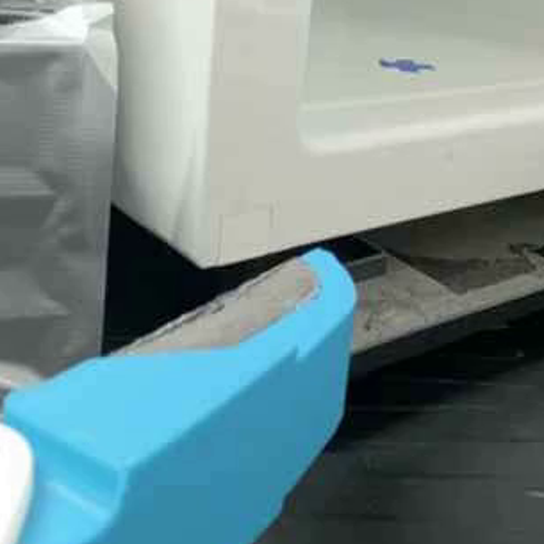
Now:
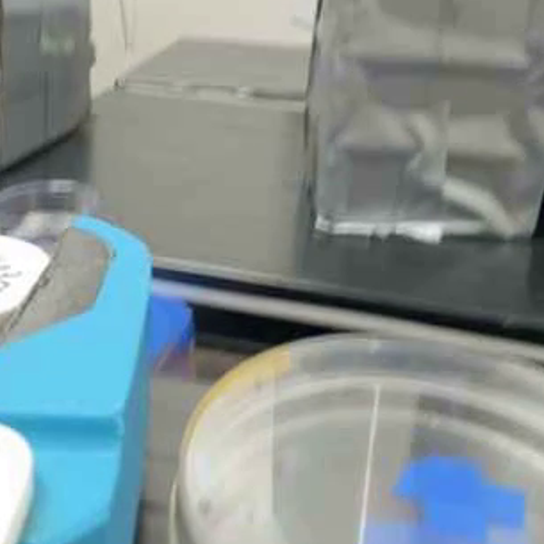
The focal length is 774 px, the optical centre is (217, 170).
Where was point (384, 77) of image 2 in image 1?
out of view
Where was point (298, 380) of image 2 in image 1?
out of view
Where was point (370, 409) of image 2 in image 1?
out of view
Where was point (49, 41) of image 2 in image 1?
out of view
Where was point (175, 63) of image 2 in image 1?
out of view
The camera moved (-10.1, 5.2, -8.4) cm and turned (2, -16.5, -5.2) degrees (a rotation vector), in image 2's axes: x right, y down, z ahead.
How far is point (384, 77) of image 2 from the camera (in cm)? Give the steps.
Same point in image 1: out of view, so can't triangulate
Depth by eye ~ 29.6 cm
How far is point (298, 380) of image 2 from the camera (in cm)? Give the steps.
Same point in image 1: out of view, so can't triangulate
Depth by eye ~ 18.8 cm
